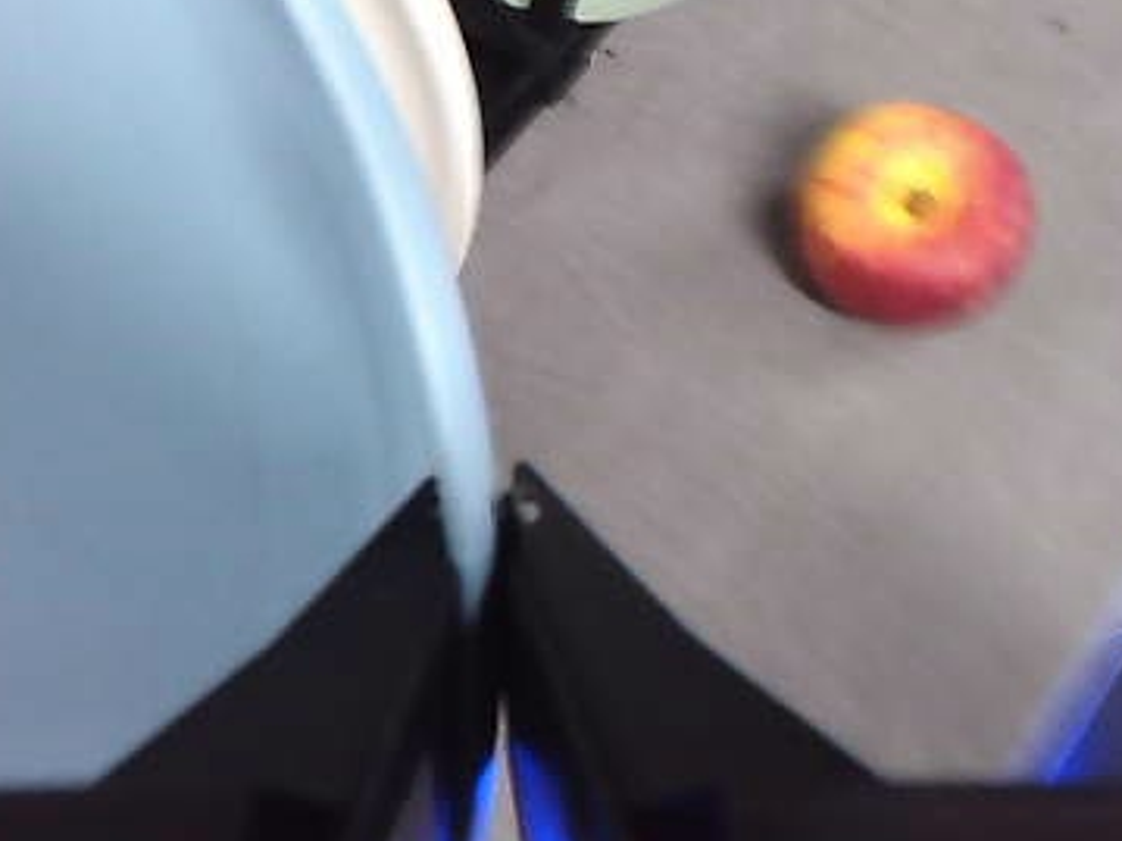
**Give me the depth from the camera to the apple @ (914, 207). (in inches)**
Maybe 17.4 inches.

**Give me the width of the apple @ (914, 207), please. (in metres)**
Close to 0.072 metres.

